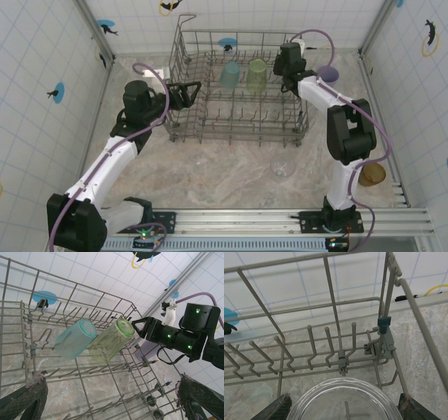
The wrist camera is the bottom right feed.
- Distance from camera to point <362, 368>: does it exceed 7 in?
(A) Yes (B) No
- A
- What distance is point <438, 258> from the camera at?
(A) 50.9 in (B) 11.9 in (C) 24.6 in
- B
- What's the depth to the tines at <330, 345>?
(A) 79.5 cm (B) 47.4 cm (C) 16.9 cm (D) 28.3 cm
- D
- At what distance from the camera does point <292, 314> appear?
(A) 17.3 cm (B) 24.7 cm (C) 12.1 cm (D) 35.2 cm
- D
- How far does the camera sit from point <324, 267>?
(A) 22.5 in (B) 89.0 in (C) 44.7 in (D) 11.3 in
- D
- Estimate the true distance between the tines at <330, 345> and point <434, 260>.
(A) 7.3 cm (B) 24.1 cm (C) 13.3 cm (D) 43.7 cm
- B
